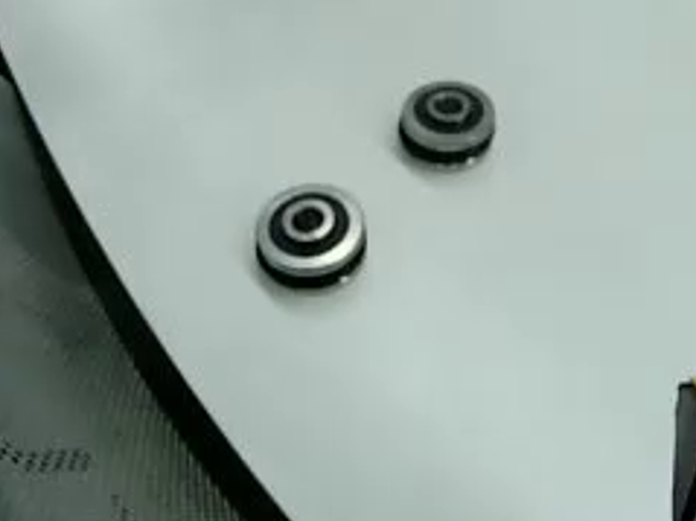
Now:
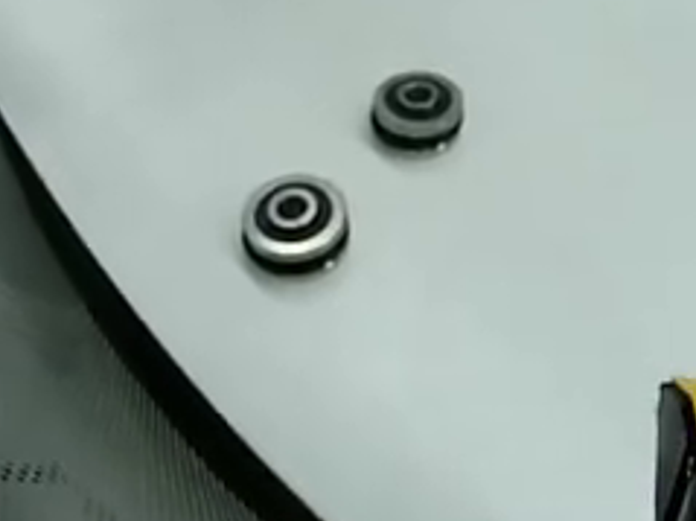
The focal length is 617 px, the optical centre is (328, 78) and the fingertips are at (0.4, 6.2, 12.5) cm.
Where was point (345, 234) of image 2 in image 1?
[362, 248]
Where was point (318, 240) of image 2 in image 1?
[334, 254]
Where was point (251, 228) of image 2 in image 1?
[265, 240]
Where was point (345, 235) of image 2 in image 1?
[362, 250]
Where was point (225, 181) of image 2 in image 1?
[245, 185]
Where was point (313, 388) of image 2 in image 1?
[319, 406]
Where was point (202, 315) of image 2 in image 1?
[211, 324]
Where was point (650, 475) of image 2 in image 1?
[669, 477]
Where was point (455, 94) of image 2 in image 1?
[487, 107]
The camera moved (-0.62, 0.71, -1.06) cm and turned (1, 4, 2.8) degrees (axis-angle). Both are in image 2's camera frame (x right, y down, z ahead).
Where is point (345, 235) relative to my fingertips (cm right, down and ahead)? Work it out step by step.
Match in image 1: (362, 250)
Lens distortion: small
Without the rotation = (362, 250) rotated by (-1, -4, -2.8) degrees = (328, 261)
Shift in y = 261 - 235 = 26 px
Pixels from centre = 261 - 78 = 183 px
Depth = (focal length * move down - pixels from centre * move ahead) / shift = (617 * 0.71 - 183 * (-1.06)) / 26 = (438.07 - (-193.98)) / 26 = 632.05 / 26 = 24.3 cm
Right of the camera = (x - centre x) * depth / focal length = (345 - 328) * 24.3 / 617 = 0.7 cm
Down from the camera = (y - centre y) * depth / focal length = (235 - 78) * 24.3 / 617 = 6.2 cm
From the fingertips = (right, down, depth) - fingertips = (0.7, 6.2, 24.3) - (0.4, 6.2, 12.5) = (0.3, 0.0, 11.8) cm
If I closed now, would that point be between the fingertips? no
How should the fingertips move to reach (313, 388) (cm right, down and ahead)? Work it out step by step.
Match in image 1: (319, 406)
Lens distortion: too large to triangulate
Depth by eye ~ 19.8 cm
Right of the camera ~ -0.5 cm
Down from the camera ~ 10.9 cm
From the fingertips = (right, down, depth) - fingertips = (-0.5, 10.9, 19.8) - (0.4, 6.2, 12.5) = (-0.9, 4.7, 7.3) cm
If I closed now, would that point be between the fingertips? no
